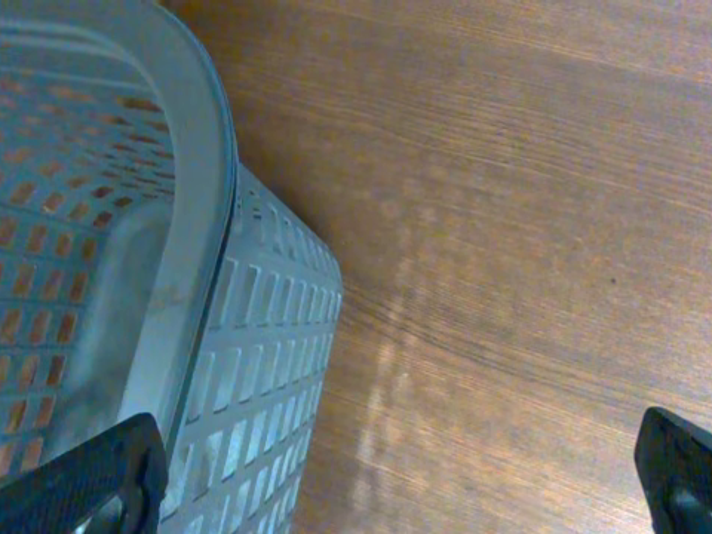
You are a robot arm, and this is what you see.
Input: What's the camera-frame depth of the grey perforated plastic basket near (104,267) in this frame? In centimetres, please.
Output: Depth: 46.4 centimetres.
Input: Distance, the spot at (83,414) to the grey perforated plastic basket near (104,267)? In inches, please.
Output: Close to 5.2 inches.
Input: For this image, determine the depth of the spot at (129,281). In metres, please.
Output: It's 0.459 metres away.
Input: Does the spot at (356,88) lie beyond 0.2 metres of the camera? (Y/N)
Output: Y
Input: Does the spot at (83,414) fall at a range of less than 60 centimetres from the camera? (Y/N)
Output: Y
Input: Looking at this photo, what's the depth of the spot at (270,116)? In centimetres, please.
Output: Around 46.7 centimetres.
